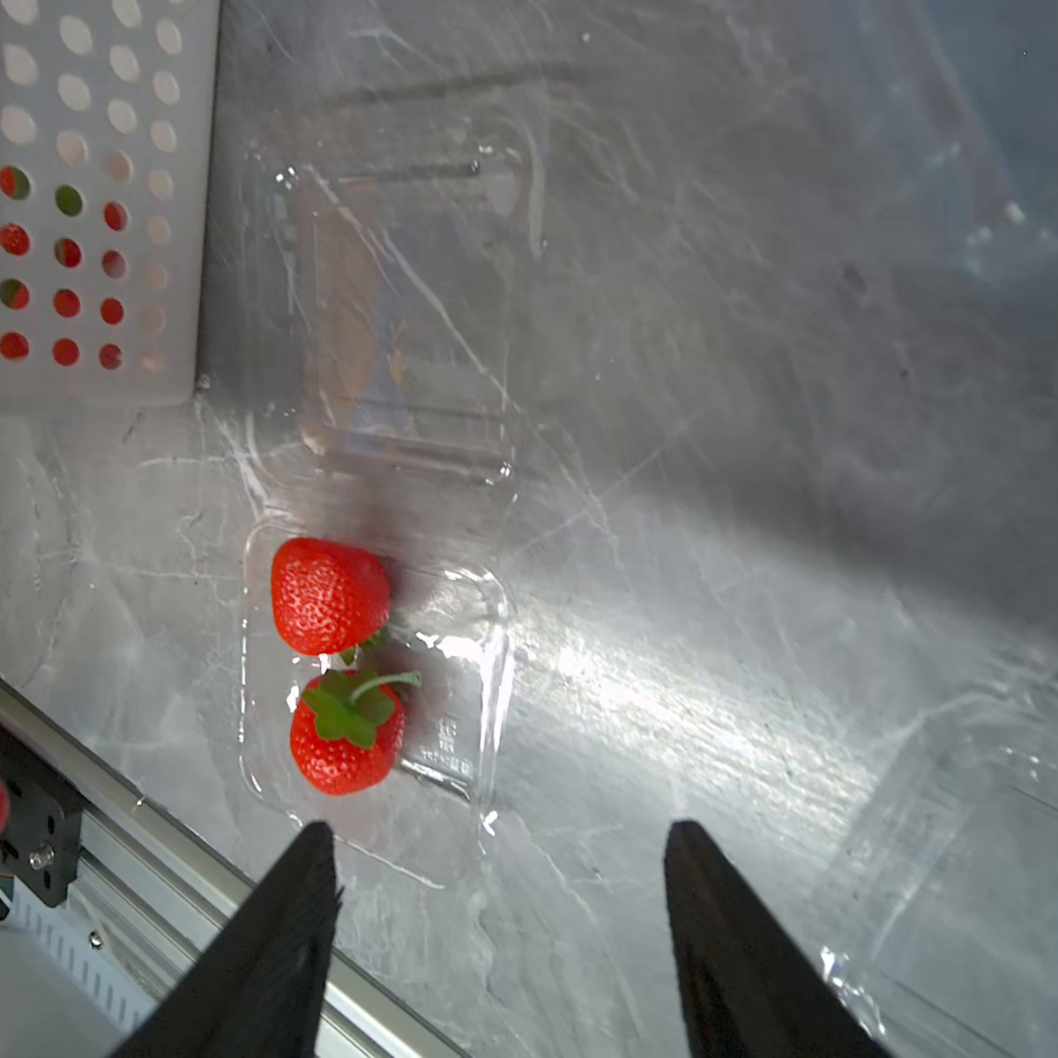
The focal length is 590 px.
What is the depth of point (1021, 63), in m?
0.13
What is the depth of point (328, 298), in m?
0.21
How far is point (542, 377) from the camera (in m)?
0.18
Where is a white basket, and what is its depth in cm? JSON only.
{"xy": [87, 82], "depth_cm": 18.3}
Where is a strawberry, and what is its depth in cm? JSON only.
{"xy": [328, 578], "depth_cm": 18.6}
